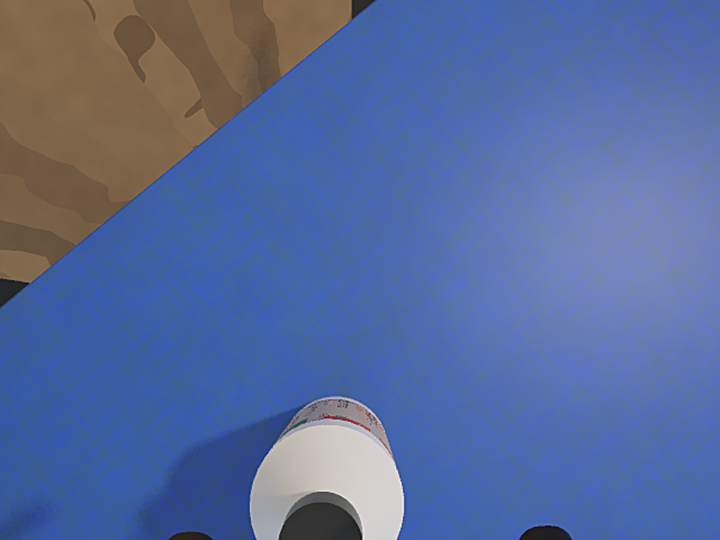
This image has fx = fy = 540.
Query: Does the point at (273, 1) appear deeper in the image than the bottle located at (329, 478)? True or false?
Result: True
Query: what is distance of the point at (712, 302) to the camera
Result: 358 mm
Query: How far does the point at (174, 476) lie from the point of view of this shot?
Result: 341 mm
Query: The point at (586, 251): less than 200 mm from camera? True or false?
Result: False
Query: Estimate how far the point at (712, 302) lies from the bottle located at (329, 478) in the physical scene.
Result: 292 mm
Query: camera to the point at (60, 493) distance pls
Result: 339 mm
Query: Guess how far the point at (470, 336) is from the lens.
Result: 354 mm
